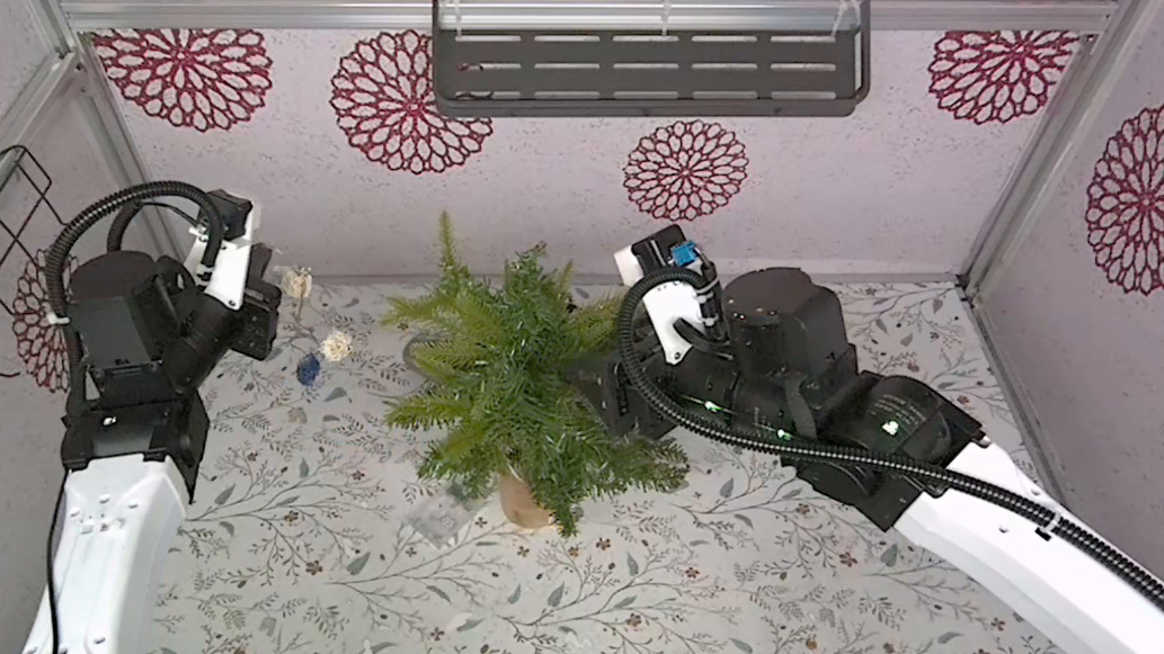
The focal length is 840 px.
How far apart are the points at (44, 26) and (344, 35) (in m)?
0.324
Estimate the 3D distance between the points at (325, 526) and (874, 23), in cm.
84.0
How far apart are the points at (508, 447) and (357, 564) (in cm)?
32.7
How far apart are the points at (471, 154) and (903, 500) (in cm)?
78.7
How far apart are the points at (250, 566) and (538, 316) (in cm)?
47.0
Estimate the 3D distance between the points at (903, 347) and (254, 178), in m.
0.919
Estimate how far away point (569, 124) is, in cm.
109.3
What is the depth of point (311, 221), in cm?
119.1
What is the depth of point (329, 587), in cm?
93.9
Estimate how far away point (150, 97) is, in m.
1.047
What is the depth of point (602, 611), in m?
0.924
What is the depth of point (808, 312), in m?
0.503
